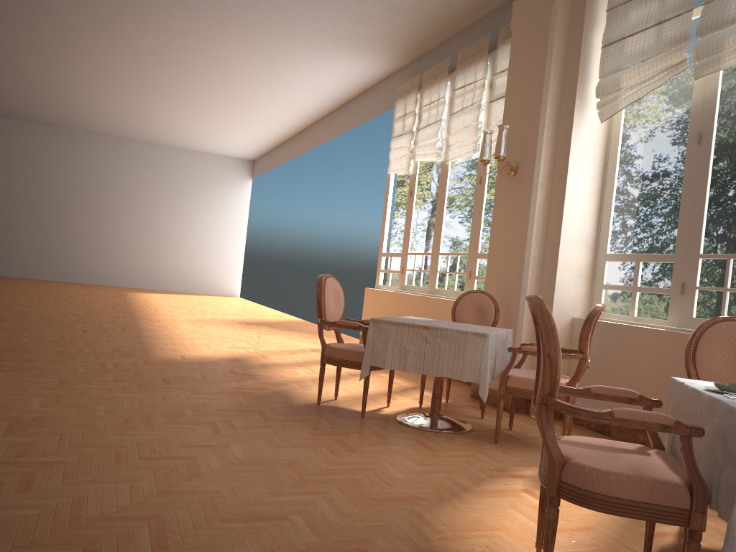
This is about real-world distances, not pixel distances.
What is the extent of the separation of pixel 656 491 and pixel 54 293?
12546 millimetres

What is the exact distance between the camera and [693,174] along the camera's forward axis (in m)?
4.22

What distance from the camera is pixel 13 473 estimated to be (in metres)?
2.54

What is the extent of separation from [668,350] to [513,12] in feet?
10.5

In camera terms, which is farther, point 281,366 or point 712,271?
point 281,366

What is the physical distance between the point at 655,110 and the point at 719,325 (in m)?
2.30

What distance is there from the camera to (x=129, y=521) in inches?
86.8

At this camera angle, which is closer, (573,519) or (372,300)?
(573,519)

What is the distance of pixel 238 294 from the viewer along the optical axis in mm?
18539

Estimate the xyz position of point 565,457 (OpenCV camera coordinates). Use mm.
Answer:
(629, 554, 2031)

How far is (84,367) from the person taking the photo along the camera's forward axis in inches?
196

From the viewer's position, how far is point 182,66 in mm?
10229

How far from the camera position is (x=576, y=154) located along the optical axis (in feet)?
16.0

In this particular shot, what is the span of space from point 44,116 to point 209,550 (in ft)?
52.4

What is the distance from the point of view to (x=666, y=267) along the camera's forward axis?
4.37 m

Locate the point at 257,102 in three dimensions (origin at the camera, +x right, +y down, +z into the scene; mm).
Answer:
(-2070, -3402, 11956)

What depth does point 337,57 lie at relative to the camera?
9.02 metres

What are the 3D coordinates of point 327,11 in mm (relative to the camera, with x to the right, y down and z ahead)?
(-478, -3198, 7496)

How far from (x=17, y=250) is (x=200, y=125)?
6166 millimetres

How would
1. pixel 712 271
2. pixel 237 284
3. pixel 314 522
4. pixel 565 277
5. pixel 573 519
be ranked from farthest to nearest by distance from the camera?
pixel 237 284, pixel 565 277, pixel 712 271, pixel 573 519, pixel 314 522

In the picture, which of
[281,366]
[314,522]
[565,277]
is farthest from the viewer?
[281,366]

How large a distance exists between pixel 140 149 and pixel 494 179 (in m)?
13.5
